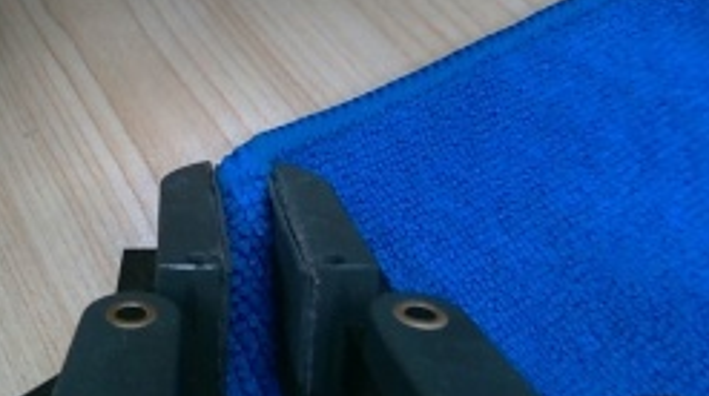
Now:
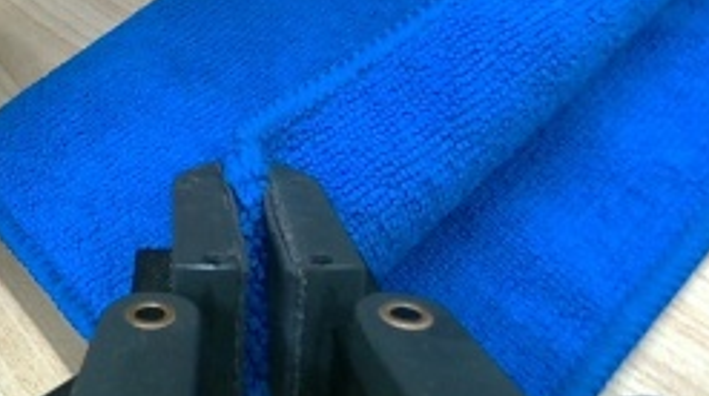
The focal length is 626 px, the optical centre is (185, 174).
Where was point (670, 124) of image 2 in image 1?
out of view
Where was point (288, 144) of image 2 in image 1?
moved
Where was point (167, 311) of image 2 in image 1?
on the gripper
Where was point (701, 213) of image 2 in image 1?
out of view
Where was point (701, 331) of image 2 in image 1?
out of view
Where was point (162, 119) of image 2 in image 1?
out of view
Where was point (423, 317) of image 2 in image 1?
on the gripper
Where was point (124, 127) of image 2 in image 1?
out of view
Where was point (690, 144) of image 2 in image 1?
out of view
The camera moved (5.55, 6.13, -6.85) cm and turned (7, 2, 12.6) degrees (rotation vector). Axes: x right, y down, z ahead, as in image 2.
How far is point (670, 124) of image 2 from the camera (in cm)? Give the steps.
Match in image 1: out of view, so can't triangulate
Estimated depth ≈ 12.9 cm
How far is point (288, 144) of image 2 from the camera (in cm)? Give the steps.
Match in image 1: it moved, so can't triangulate
Estimated depth ≈ 11.6 cm
